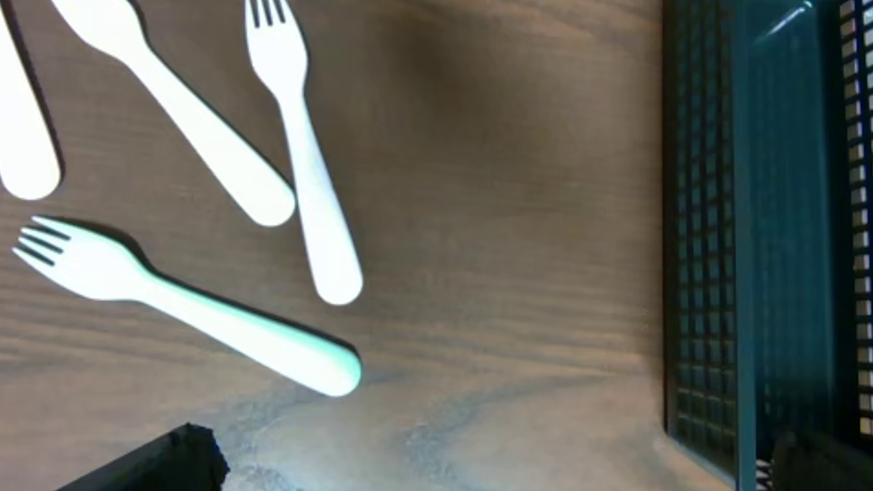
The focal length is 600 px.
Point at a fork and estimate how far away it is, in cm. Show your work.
Position in the image: (77, 257)
Edges: (21, 235), (357, 379)
Apparent size = √((357 − 21)² + (379 − 235)²) = 366 px
Physical size ≈ 15.8 cm
Depth = focal length × physical size ÷ apparent size = 600 × 15.8 ÷ 366 = 25.9 cm
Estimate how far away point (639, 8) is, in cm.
33.5
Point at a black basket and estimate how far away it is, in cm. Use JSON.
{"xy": [835, 332], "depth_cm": 32.5}
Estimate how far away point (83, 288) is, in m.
0.254
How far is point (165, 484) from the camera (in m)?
0.082
